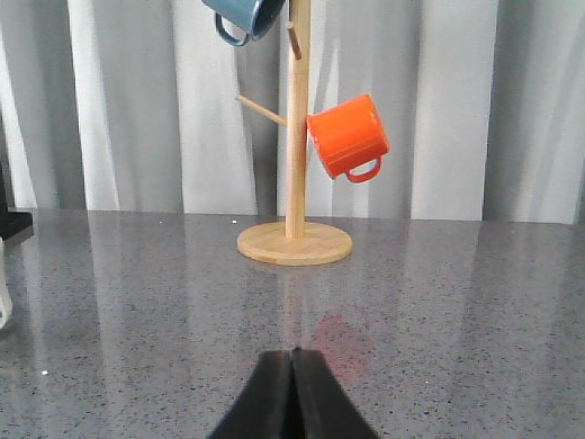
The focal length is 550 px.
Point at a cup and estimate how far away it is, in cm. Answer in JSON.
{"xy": [349, 135], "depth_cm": 55.6}
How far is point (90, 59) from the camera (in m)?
0.702
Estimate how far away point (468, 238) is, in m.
0.672
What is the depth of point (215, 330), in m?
0.437
